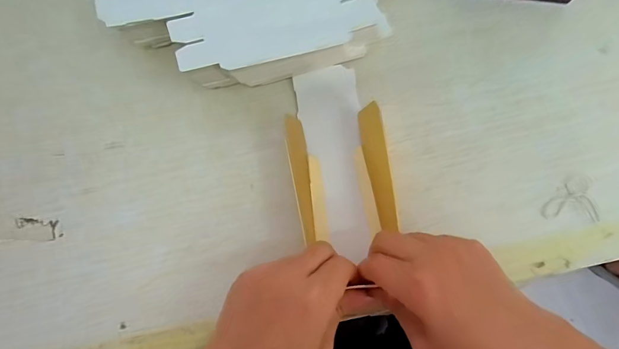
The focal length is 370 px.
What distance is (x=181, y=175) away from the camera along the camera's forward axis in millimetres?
291

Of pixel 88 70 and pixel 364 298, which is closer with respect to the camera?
pixel 364 298

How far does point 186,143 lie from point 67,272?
0.128 meters

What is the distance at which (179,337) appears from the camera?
25.7cm

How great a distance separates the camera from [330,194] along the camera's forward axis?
11.23 inches

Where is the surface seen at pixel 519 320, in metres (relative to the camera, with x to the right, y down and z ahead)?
(0.115, 0.080, 0.202)

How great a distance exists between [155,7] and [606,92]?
0.370 m

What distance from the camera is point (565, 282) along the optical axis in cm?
92.2

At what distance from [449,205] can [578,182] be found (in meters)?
0.100

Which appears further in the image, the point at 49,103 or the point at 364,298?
the point at 49,103

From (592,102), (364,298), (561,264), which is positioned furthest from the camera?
(592,102)

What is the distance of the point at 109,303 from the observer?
0.267 meters

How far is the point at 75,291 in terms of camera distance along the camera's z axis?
26.9 cm

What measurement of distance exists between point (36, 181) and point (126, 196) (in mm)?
76

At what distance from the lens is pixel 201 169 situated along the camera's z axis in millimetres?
293

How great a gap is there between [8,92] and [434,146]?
14.30 inches

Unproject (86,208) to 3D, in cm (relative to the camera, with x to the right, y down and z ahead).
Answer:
(-17.5, 2.7, 29.0)

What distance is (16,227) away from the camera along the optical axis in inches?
11.25

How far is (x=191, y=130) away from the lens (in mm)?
301

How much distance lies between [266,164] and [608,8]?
0.332 m

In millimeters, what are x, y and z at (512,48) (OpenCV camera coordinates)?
(173, -107, 314)

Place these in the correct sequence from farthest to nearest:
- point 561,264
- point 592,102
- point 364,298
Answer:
point 592,102 → point 561,264 → point 364,298

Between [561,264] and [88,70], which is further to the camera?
[88,70]
